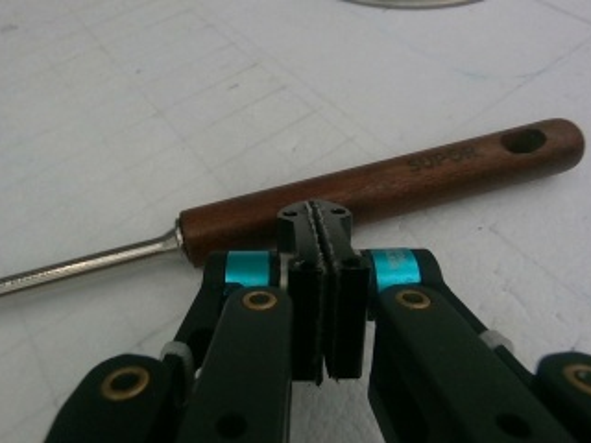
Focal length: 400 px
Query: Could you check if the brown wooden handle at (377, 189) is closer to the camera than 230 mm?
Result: Yes.
